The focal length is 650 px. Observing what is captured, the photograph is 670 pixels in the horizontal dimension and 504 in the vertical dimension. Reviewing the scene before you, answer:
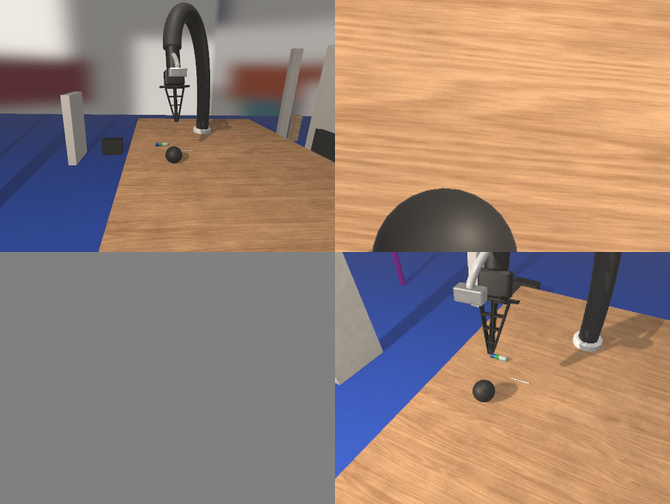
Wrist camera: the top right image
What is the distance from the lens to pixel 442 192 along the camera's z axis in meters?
0.237

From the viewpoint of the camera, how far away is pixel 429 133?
0.276 metres

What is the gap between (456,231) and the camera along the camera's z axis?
0.726ft

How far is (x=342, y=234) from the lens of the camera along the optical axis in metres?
0.269

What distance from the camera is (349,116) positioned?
274 millimetres

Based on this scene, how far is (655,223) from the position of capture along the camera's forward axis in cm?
28.0

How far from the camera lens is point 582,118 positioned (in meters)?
0.282
